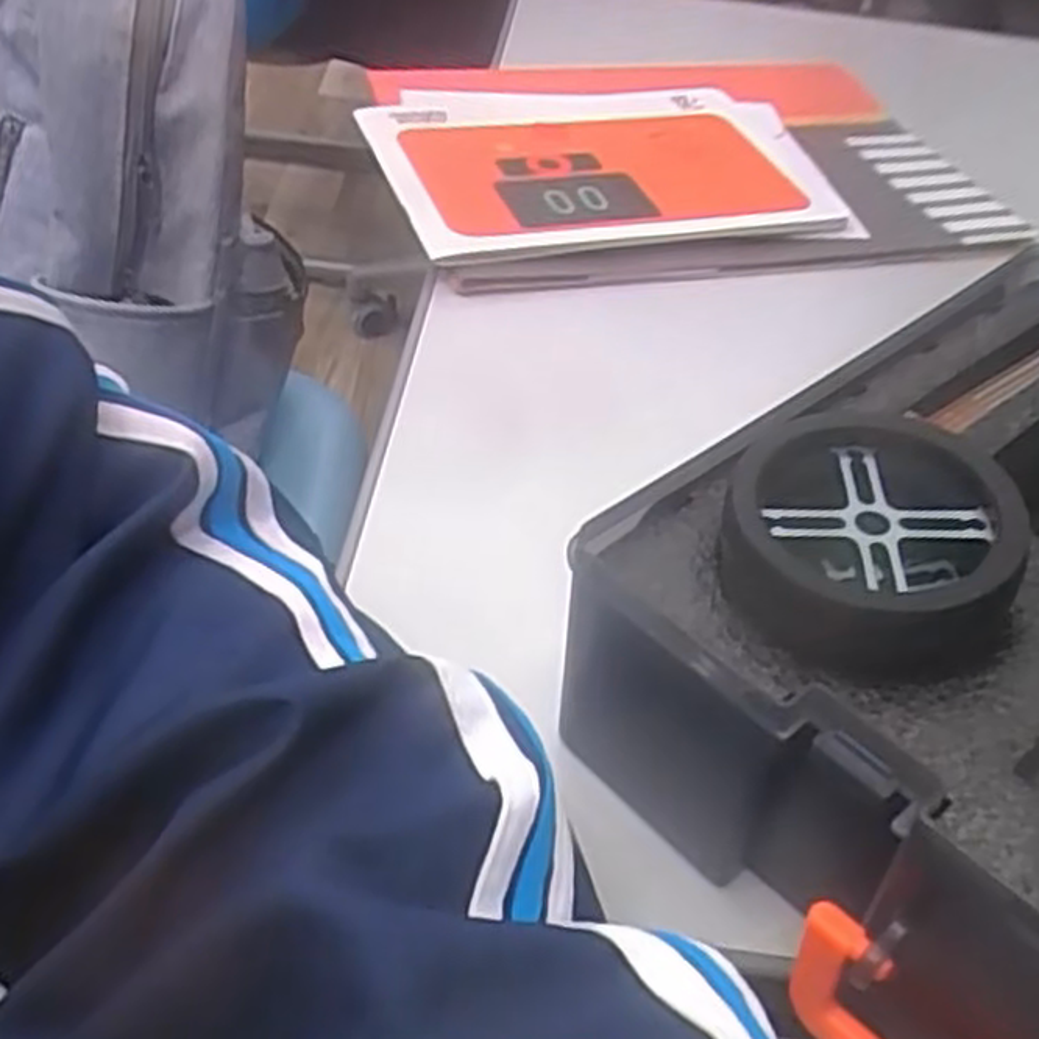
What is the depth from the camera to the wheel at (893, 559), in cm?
25.0
